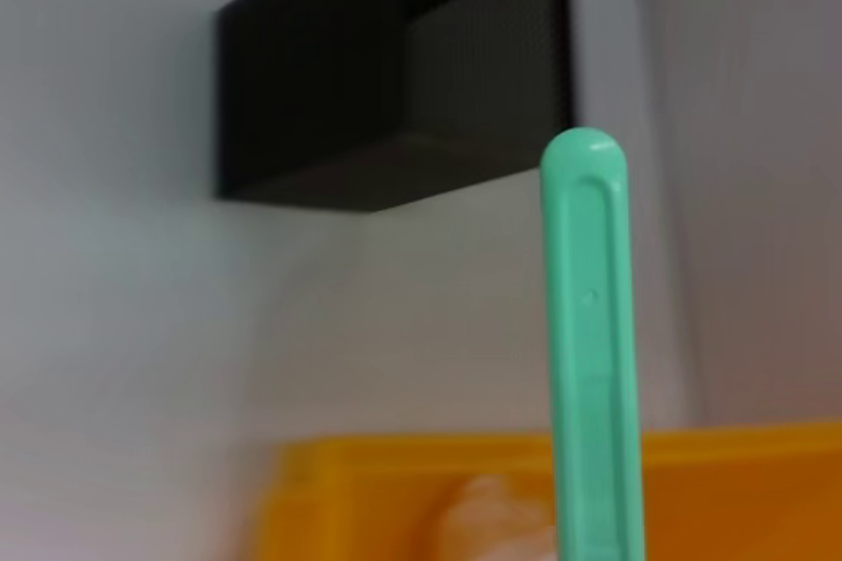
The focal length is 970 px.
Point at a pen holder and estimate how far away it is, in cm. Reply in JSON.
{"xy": [396, 61], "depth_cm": 26.7}
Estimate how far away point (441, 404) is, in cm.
38.5
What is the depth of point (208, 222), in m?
0.340
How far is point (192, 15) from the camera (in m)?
0.350
